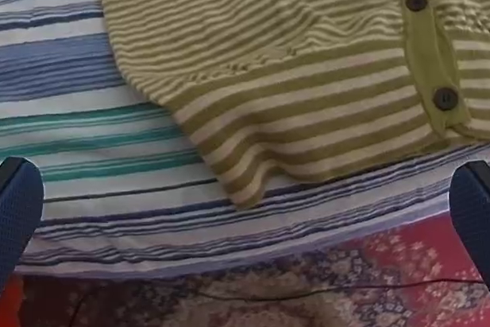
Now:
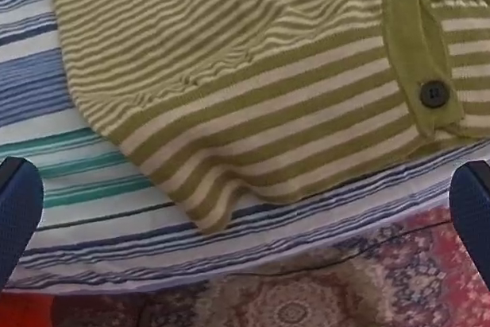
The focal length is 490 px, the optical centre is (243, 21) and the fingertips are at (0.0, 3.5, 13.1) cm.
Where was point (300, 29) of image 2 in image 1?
[334, 36]
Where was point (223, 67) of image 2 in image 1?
[269, 58]
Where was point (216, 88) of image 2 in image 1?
[263, 74]
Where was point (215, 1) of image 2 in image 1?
[257, 7]
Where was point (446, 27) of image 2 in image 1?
[456, 46]
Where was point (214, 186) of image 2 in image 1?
[252, 162]
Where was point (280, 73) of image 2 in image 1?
[318, 68]
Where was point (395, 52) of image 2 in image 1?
[413, 62]
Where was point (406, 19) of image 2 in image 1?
[423, 37]
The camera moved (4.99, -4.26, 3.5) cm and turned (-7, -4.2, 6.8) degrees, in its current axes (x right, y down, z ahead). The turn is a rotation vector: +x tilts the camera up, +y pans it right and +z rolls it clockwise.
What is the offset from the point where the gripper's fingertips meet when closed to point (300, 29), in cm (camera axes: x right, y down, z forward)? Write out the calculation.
In image 1: (334, 36)
Lens distortion: small
Corrected for the turn = (334, 36) rotated by (7, 4.2, -6.8) degrees = (370, -37)
Parallax in x = 370 − 300 = 70 px
Pixels from centre = 370 − 243 = 127 px
Depth = (focal length × move right − pixels from centre × move ahead) ÷ parallax = (490 × 4.99 − 127 × 3.5) ÷ 70 = (2445.1 − 444.5) ÷ 70 = 2000.6 ÷ 70 = 28.6 cm
Right of the camera = (x − centre x) × depth ÷ focal length = (300 − 243) × 28.6 ÷ 490 = 3.3 cm
Down from the camera = (y − centre y) × depth ÷ focal length = (29 − 21) × 28.6 ÷ 490 = 0.5 cm
From the fingertips = (right, down, depth) − fingertips = (3.3, 0.5, 28.6) − (0.0, 3.5, 13.1) = (3.3, -3.0, 15.5) cm
Between the fingers? no
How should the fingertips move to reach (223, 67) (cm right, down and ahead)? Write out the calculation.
In image 1: (269, 58)
Lens distortion: small
Corrected for the turn = (269, 58) rotated by (7, 4.2, -6.8) degrees = (306, -7)
Parallax in x = 306 − 223 = 83 px
Pixels from centre = 306 − 243 = 63 px
Depth = (focal length × move right − pixels from centre × move ahead) ÷ parallax = (490 × 4.99 − 63 × 3.5) ÷ 83 = (2445.1 − 220.5) ÷ 83 = 2224.6 ÷ 83 = 26.8 cm
Right of the camera = (x − centre x) × depth ÷ focal length = (223 − 243) × 26.8 ÷ 490 = -1.1 cm
Down from the camera = (y − centre y) × depth ÷ focal length = (67 − 21) × 26.8 ÷ 490 = 2.5 cm
From the fingertips = (right, down, depth) − fingertips = (-1.1, 2.5, 26.8) − (0.0, 3.5, 13.1) = (-1.1, -1.0, 13.7) cm
Between the fingers? no
